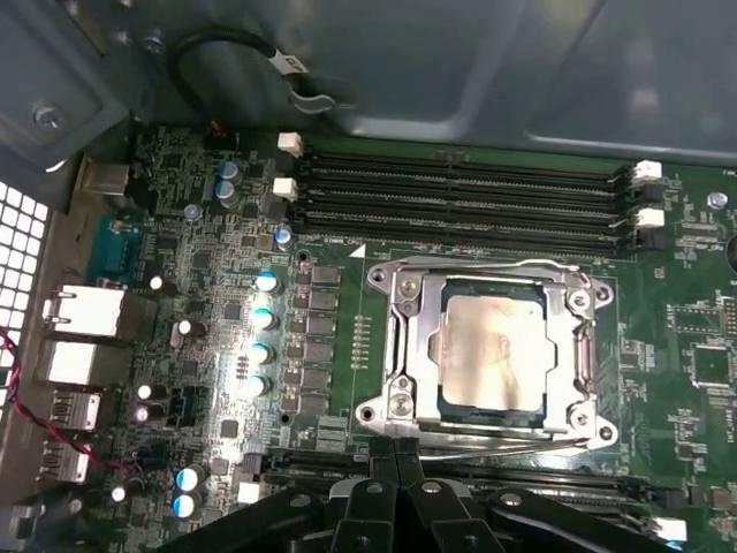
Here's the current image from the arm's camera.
**which is deeper the point at (699, 240) or the point at (333, 516)**
The point at (699, 240).

**From where the camera stands, is the point at (546, 513) or the green motherboard seen at (347, 334) closer?**
The point at (546, 513).

**Using depth, how far is the point at (333, 516) from the green motherboard seen at (347, 334)?**
Approx. 3.4 inches.

**the depth at the point at (273, 521)?**
Approx. 3.9 inches.

**Who is nearer to the camera, the point at (21, 136) or the point at (176, 434)?**
The point at (21, 136).

**How far is the point at (496, 355) from where the picture was taken?**
Approx. 7.0 inches.

**Tell me how far it is between the point at (176, 434) and the point at (21, 136).**
Approx. 4.5 inches.

